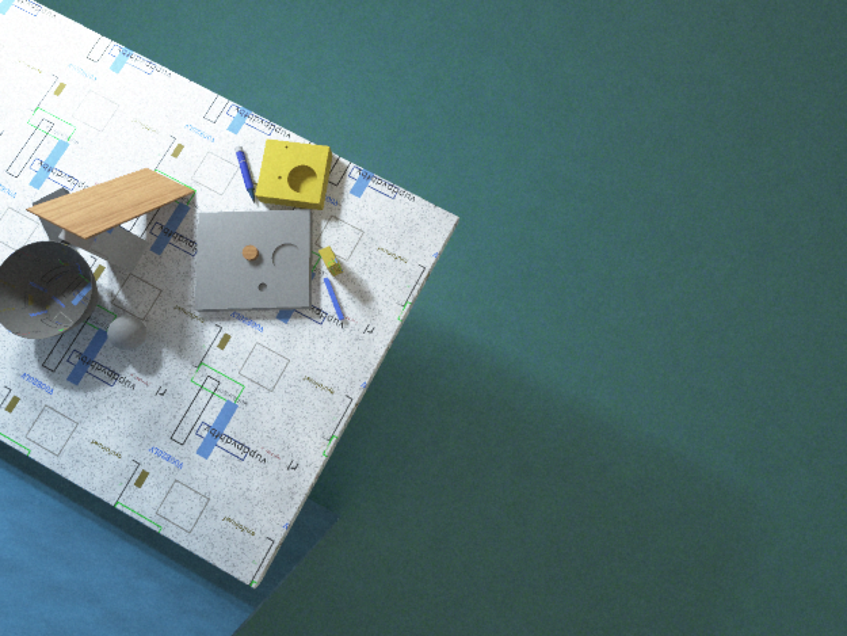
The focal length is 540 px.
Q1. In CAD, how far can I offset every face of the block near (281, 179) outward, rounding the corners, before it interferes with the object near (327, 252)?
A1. 86 mm

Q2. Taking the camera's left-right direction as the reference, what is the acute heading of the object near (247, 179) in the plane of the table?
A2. 72°

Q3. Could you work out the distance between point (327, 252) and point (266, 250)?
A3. 120 mm

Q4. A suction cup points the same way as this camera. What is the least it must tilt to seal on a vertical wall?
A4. 80°

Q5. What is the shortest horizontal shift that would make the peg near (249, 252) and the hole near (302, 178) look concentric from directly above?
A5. 155 mm

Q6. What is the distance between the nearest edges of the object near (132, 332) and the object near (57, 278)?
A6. 36 mm

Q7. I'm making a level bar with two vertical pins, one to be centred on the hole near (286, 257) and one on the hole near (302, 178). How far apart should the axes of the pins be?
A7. 139 mm

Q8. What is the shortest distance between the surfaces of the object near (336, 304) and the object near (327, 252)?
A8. 8 mm

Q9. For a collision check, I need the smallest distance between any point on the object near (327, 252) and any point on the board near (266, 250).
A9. 23 mm

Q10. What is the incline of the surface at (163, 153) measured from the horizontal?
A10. 0°

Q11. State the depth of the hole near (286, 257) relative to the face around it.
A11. 4 mm

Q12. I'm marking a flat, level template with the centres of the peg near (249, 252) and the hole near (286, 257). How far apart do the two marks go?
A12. 61 mm

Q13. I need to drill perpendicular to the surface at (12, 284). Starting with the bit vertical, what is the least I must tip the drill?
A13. 65°

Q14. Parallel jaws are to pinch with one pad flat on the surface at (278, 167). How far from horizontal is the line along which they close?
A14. 90°

